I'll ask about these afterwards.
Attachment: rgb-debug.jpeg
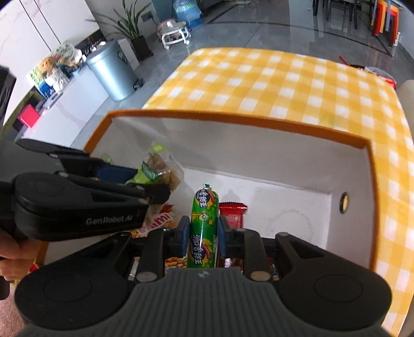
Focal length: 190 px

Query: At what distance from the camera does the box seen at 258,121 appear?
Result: 15.5 centimetres
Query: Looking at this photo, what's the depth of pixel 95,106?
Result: 119.1 centimetres
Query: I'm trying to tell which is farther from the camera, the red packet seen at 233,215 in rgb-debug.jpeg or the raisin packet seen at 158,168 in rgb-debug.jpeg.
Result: The red packet
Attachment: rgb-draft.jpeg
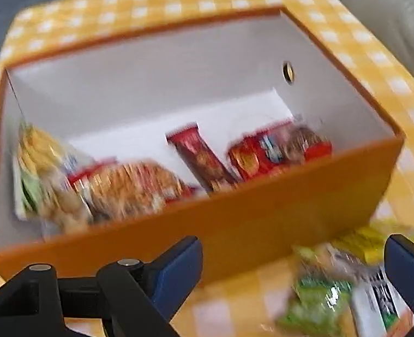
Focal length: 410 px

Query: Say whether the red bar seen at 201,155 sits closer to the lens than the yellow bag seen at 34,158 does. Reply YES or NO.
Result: NO
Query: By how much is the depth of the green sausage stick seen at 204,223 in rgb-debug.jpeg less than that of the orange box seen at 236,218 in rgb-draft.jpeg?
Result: 12.4 centimetres
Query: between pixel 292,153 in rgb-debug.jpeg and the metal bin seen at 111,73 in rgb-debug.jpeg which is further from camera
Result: The metal bin seen at 111,73 in rgb-debug.jpeg
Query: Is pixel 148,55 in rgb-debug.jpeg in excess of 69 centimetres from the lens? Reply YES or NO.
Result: YES
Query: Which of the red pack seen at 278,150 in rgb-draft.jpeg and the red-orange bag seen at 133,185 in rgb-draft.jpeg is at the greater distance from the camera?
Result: The red pack
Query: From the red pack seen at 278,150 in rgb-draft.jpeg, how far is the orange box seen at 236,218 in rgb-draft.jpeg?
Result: 12.9 centimetres
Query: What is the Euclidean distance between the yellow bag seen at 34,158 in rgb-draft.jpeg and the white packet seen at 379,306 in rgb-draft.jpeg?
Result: 29.2 centimetres
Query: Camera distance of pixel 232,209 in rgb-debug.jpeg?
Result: 22.0 centimetres
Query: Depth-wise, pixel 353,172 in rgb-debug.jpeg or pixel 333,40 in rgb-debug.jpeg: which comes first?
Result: Pixel 353,172 in rgb-debug.jpeg
